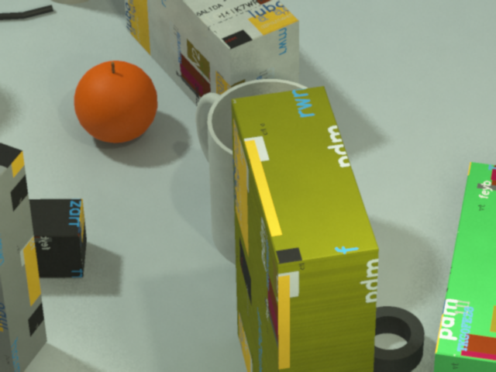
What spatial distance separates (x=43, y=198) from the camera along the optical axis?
61.60 inches

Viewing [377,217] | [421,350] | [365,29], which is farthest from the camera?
[365,29]

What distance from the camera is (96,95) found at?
1.568m

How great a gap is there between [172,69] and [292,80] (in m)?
0.114

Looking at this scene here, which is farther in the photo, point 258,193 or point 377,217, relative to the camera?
point 377,217

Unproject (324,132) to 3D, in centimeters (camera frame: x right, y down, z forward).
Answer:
(4.8, -3.4, 127.5)

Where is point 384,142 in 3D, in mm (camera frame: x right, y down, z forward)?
(109, -35, 1604)

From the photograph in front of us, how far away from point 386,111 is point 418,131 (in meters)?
0.035

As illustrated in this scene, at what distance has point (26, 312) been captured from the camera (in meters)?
1.409

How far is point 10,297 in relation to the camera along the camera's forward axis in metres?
1.378

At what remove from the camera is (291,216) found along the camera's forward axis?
4.007 ft

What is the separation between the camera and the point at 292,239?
1208mm

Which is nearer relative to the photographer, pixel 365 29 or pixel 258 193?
pixel 258 193

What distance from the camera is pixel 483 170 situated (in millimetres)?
1284

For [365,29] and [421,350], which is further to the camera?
[365,29]

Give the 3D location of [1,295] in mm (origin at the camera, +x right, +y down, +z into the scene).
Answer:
(-168, 75, 1367)

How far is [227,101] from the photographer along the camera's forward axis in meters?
1.481

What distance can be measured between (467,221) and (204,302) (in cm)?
29.5

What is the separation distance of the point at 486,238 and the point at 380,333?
237mm

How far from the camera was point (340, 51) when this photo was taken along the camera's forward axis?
168.4 cm

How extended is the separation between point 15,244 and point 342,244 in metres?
0.264

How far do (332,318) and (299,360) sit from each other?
0.041m

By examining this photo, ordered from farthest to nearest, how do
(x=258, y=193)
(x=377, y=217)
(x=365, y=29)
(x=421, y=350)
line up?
(x=365, y=29)
(x=377, y=217)
(x=421, y=350)
(x=258, y=193)
